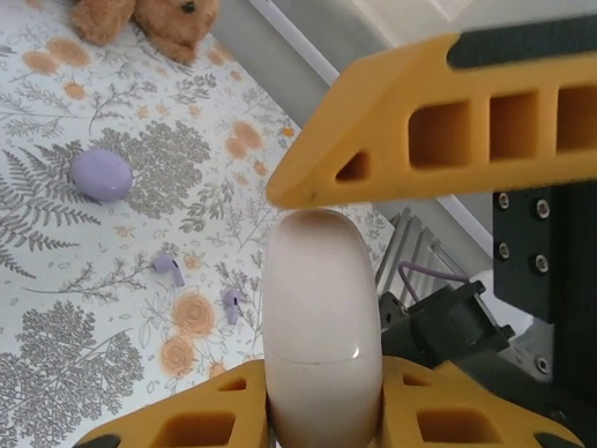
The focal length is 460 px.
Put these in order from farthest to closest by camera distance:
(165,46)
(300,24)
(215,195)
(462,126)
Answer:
1. (300,24)
2. (165,46)
3. (215,195)
4. (462,126)

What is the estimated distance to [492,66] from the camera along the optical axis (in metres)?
0.067

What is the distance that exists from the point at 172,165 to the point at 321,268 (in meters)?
0.432

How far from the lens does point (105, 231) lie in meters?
0.386

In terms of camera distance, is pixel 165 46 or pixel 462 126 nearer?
pixel 462 126

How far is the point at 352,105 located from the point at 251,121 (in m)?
0.566

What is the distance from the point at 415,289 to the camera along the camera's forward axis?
2.152 ft

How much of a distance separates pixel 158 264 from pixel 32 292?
96 mm

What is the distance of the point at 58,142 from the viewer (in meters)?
0.404

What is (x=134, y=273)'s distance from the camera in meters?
0.382

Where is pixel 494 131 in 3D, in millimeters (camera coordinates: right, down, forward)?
(33, -16, 74)

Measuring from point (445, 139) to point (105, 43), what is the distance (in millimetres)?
530

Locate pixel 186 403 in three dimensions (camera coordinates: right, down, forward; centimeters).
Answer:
(-1.8, 2.9, 7.4)

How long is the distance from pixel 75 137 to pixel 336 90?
0.404 meters

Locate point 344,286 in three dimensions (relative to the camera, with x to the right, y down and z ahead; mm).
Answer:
(8, 10, 74)

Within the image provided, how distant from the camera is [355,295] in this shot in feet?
0.245

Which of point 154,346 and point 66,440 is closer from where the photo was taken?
point 66,440

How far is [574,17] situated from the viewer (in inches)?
2.60

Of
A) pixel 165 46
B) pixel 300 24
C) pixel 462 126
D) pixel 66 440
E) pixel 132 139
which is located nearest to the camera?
pixel 462 126

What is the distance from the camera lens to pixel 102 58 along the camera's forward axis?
50.0 cm

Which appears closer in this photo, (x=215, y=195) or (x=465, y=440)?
(x=465, y=440)

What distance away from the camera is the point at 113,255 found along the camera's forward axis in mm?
378

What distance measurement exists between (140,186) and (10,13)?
21.8 centimetres
